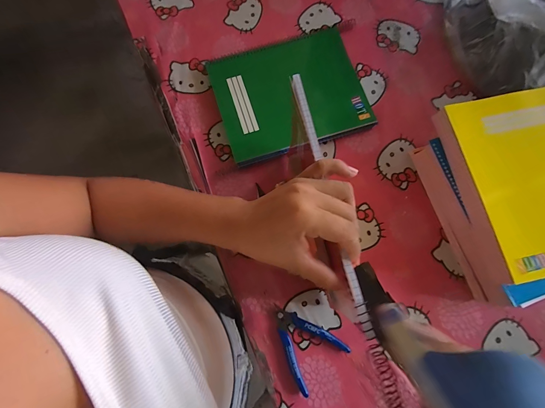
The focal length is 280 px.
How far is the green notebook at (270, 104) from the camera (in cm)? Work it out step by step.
Edges: (220, 116), (355, 74)
True size parallel to the image plane ≈ 24.7 cm
Apparent size = sqrt((355 - 220)^2 + (116 - 74)^2) = 141 px
Distance = focal length * true size / apparent size = 280 * 24.7 / 141 = 49.0 cm
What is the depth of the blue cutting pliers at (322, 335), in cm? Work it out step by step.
Edges: (278, 309), (307, 397)
True size parallel to the image plane ≈ 13.3 cm
Apparent size = sqrt((307 - 278)^2 + (397 - 309)^2) = 93 px
Distance = focal length * true size / apparent size = 280 * 13.3 / 93 = 40.0 cm
